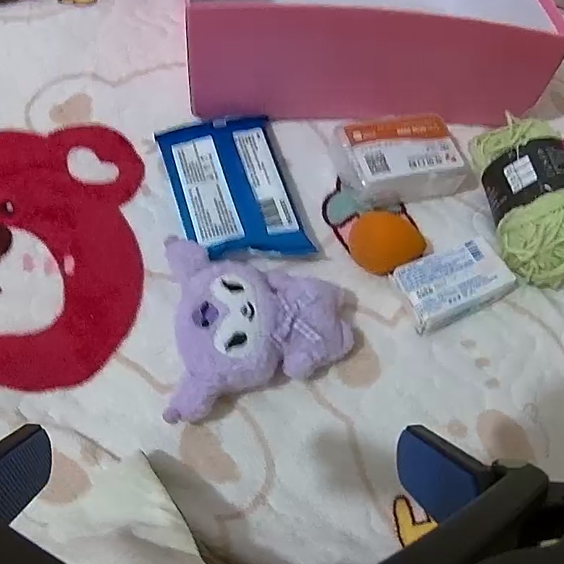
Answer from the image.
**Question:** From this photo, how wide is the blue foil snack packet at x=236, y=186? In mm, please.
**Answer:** 79 mm

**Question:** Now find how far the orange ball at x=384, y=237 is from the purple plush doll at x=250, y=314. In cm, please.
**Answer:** 10.2 cm

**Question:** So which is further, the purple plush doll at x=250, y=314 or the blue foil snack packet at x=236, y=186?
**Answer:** the blue foil snack packet

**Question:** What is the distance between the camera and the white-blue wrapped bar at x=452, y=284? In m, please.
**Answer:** 0.317 m

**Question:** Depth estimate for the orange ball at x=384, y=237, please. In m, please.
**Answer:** 0.325 m

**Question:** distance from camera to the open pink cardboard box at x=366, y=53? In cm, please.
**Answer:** 32.5 cm

